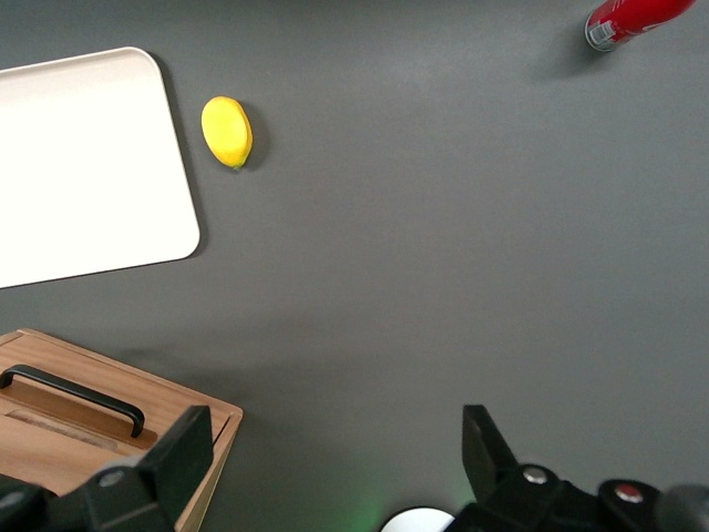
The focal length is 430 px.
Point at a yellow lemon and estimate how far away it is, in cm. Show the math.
Pixel: (225, 122)
Opposite edges: (216, 98), (239, 166)
Size in the image = √((239 - 216)² + (166 - 98)²) = 72 px
True size ≈ 8.4 cm
Depth = focal length × true size / size in the image = 430 × 8.4 / 72 = 50.2 cm
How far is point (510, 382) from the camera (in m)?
0.627
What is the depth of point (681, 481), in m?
0.663
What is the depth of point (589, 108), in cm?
54.1
